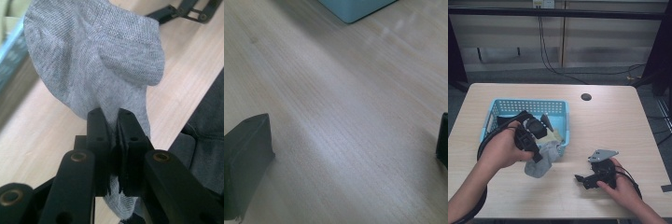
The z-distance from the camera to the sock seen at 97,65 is 98 millimetres.
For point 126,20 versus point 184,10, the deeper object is point 184,10.
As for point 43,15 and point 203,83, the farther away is point 203,83.
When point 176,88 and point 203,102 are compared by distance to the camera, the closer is point 176,88.
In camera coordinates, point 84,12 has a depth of 99 millimetres.
